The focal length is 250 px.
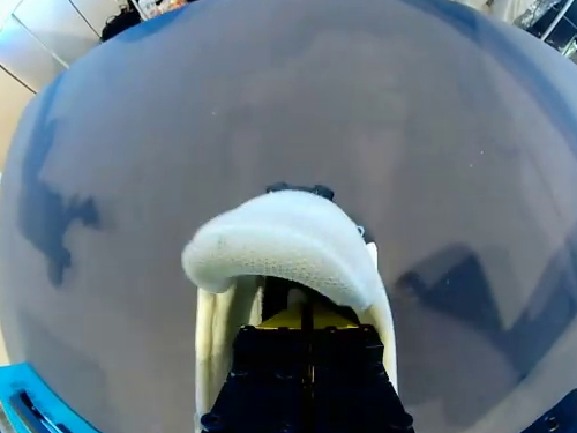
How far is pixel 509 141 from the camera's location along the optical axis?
5.97 inches

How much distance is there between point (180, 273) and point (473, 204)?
0.766 feet

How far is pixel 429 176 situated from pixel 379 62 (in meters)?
0.117

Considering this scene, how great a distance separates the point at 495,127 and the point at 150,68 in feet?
1.262

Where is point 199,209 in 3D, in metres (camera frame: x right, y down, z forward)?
(-0.069, -0.005, 0.179)

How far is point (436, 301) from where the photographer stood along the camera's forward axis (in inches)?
5.62

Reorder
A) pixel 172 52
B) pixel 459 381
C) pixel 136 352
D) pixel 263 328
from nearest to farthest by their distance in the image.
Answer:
pixel 263 328, pixel 459 381, pixel 136 352, pixel 172 52

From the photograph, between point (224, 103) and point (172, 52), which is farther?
point (172, 52)

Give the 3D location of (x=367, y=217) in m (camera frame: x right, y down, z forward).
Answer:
(0.054, 0.001, 0.161)

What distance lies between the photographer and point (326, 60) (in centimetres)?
18.9

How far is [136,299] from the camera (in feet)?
0.571

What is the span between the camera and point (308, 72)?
18.9 centimetres

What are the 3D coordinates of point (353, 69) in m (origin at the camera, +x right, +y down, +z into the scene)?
(0.056, -0.131, 0.184)

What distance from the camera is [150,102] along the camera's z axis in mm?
210

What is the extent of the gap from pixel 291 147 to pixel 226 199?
0.062 meters

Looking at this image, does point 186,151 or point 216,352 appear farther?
point 186,151

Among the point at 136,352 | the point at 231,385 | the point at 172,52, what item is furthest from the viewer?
the point at 172,52

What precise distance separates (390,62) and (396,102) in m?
0.049

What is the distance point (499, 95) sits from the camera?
160 mm

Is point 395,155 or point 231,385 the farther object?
point 395,155

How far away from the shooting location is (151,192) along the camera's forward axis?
188 mm

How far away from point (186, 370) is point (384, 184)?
21.4cm

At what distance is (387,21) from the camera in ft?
0.630
